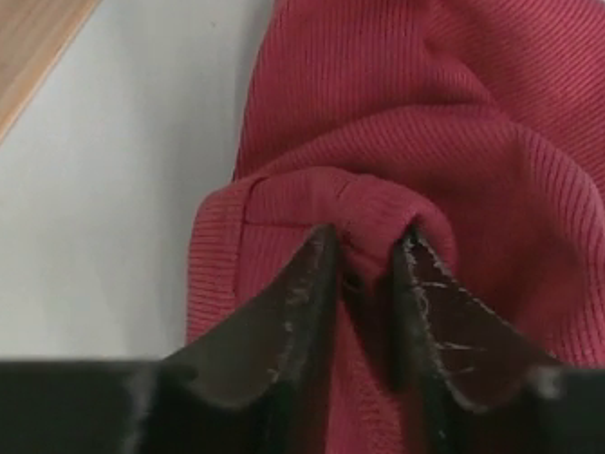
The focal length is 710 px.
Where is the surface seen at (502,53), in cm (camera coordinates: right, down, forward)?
(4.9, -4.3, 16.7)

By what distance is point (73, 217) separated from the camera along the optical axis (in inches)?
7.96

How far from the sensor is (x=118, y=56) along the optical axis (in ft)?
0.64

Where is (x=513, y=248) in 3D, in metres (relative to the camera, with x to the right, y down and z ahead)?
(0.043, 0.004, 0.142)

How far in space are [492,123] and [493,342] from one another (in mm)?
71

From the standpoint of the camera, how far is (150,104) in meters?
0.20

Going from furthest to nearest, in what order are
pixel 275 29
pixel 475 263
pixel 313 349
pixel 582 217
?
pixel 275 29, pixel 475 263, pixel 582 217, pixel 313 349

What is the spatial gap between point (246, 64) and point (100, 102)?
0.04 m

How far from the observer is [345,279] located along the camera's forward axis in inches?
5.76

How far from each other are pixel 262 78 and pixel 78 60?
0.05 m

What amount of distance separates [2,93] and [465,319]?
0.14 metres

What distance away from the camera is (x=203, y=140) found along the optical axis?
196 millimetres

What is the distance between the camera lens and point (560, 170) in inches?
5.25

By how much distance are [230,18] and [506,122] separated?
0.277 feet

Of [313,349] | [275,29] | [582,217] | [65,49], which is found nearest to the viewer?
[313,349]

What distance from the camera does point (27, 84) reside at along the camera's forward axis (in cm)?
18.9

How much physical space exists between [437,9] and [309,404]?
114 millimetres

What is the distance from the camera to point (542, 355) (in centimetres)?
8.3

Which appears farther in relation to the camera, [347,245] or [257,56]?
[257,56]

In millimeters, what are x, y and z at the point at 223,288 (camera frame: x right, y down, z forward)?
(-18, 14, 164)

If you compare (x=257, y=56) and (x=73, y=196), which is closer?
(x=257, y=56)

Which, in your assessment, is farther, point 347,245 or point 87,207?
point 87,207

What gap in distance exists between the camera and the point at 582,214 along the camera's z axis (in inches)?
5.00
